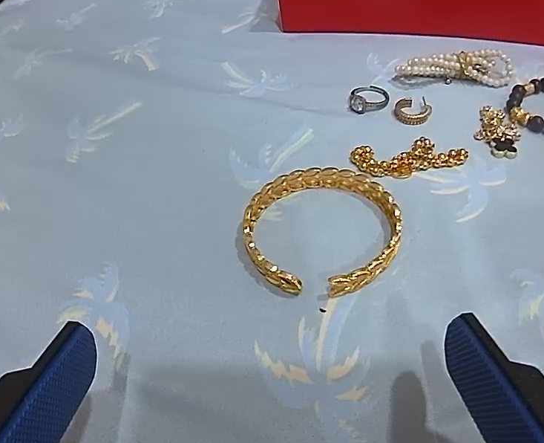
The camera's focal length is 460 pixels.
which is deeper point (x=432, y=11) or point (x=493, y=228) Answer: Point (x=432, y=11)
Relative to the camera, is the empty red box at (x=445, y=6) farther off than point (x=258, y=267)? True or false? Answer: True
Tell me the distance between point (x=316, y=87) and the empty red box at (x=445, y=6). No need to be exact. Answer: Approximately 4 inches
how far away is point (x=443, y=400) from the camera in this shot
No need to be exact. Answer: Approximately 5 inches
